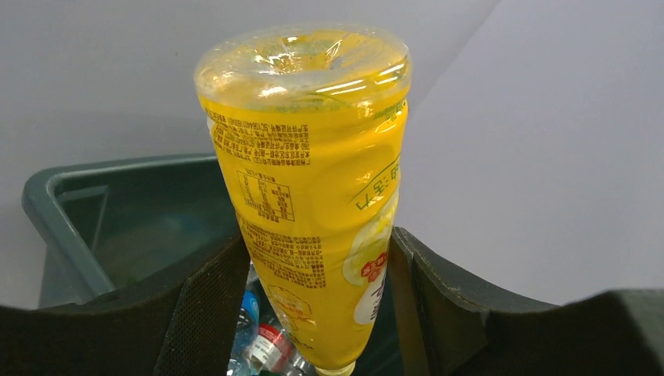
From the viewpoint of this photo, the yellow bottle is 3.5 in away.
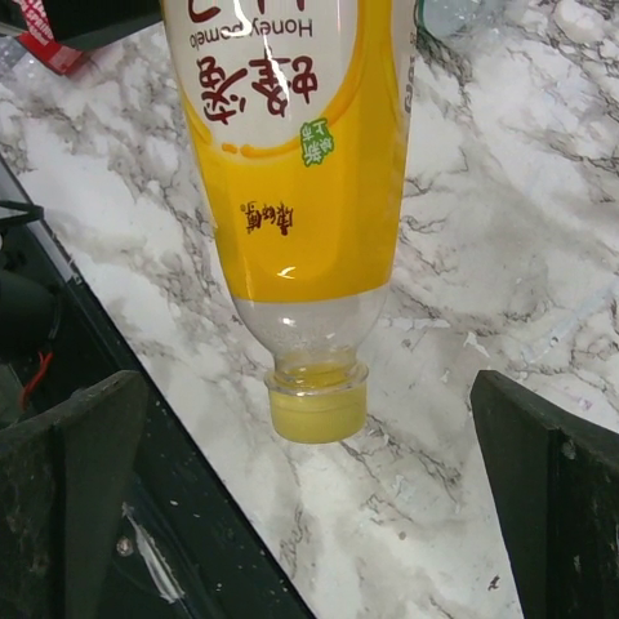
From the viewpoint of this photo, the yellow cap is 6.2 in away.
